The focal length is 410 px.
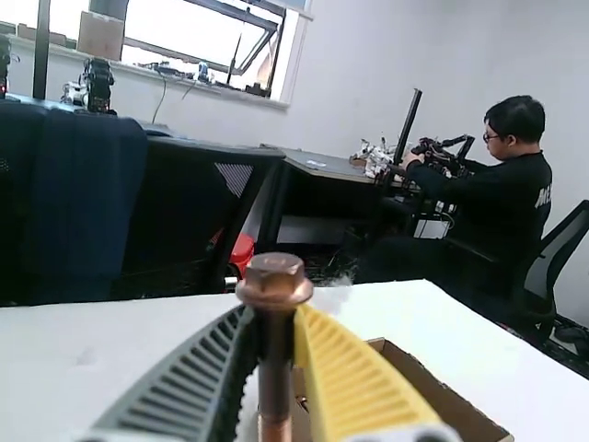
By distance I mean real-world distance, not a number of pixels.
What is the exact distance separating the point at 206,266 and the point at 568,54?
237.9 centimetres

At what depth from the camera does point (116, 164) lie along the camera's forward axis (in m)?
0.480

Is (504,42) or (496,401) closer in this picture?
(496,401)

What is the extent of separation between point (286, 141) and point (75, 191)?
76.17 inches

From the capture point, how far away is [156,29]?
196.9cm

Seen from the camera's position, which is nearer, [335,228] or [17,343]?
[17,343]

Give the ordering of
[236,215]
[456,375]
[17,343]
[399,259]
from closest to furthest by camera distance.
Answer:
[17,343]
[456,375]
[236,215]
[399,259]

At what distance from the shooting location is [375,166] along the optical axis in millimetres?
2086

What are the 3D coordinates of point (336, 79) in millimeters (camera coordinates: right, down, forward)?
(229, -810, 2375)

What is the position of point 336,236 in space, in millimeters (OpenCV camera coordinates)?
(249, 91, 2577)

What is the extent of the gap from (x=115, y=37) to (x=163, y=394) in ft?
6.730

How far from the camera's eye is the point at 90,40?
1.764 m

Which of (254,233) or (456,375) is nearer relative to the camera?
(456,375)

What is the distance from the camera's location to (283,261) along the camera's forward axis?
4.78 inches

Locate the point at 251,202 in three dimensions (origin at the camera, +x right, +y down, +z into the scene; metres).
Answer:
(-0.080, -0.035, 0.740)

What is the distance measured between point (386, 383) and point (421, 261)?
169.8 cm

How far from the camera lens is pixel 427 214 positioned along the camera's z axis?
194.0 centimetres

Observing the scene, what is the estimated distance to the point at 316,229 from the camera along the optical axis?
2484mm

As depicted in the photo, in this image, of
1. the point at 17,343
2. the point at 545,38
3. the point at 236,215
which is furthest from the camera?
the point at 545,38

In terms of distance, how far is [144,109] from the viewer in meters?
1.919

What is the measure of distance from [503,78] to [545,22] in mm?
346

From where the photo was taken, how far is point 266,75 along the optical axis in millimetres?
2260

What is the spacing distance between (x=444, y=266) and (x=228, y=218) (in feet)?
3.957
